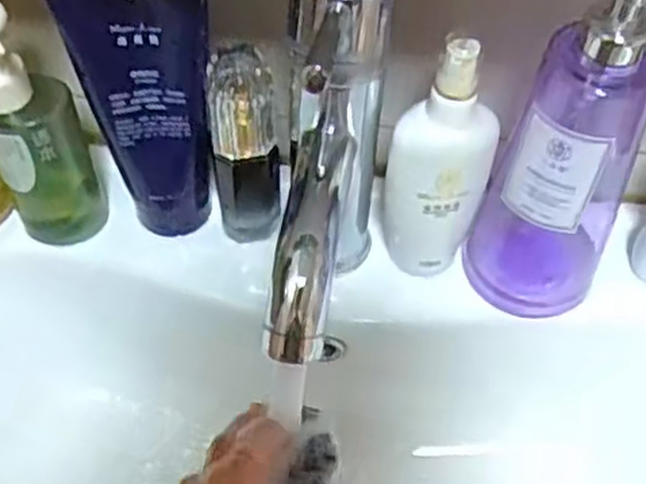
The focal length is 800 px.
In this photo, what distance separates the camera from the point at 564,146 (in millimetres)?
360

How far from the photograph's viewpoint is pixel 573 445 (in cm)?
50.1

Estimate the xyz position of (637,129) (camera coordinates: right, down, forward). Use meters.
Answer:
(0.143, -0.051, 0.363)

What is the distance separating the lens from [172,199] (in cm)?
45.9

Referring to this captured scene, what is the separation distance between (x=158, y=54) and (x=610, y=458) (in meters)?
0.35

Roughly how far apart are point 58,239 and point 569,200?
28.9 cm

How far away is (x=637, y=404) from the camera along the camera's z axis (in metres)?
0.49

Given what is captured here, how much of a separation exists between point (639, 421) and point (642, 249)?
0.356 feet

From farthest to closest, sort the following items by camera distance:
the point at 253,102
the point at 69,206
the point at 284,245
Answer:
the point at 69,206 > the point at 253,102 > the point at 284,245

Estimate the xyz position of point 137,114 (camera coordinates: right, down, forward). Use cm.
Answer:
(-9.5, -6.5, 40.6)

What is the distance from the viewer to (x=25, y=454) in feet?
1.61

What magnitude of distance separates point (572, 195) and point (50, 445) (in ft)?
1.15

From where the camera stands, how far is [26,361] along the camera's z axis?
1.642ft

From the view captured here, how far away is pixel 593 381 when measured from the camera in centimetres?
50.6

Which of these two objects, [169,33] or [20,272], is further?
[20,272]

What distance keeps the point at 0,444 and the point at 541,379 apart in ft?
1.13

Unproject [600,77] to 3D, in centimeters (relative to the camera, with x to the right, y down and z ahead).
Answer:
(12.1, -7.2, 34.9)

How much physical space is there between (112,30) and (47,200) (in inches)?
4.72

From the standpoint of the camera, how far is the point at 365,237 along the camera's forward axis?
0.47 m

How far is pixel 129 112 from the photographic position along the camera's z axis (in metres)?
0.40

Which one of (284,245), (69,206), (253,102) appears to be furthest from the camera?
(69,206)

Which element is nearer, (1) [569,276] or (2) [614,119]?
(2) [614,119]

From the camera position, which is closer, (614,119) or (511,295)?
(614,119)
